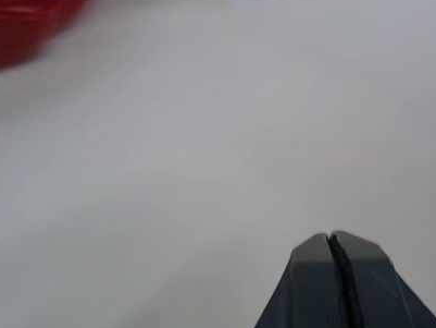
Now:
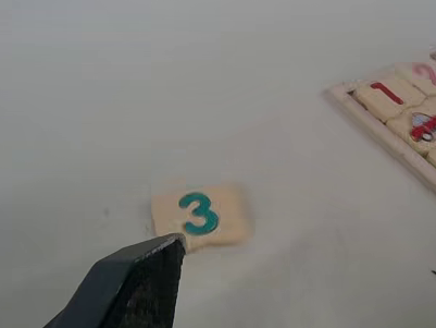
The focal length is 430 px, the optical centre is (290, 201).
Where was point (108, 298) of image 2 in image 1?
on the gripper
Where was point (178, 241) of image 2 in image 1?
on the gripper
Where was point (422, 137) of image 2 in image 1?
out of view
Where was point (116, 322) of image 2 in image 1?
on the gripper
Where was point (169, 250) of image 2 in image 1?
on the gripper
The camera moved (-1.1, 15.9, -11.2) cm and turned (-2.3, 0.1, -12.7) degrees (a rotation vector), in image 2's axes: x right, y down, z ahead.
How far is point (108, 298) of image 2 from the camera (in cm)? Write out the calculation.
Same point in image 1: it moves with the camera, so can't triangulate
Depth by eye ≈ 6.5 cm
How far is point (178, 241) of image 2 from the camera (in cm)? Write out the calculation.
Same point in image 1: it moves with the camera, so can't triangulate
Depth by eye ≈ 9.9 cm
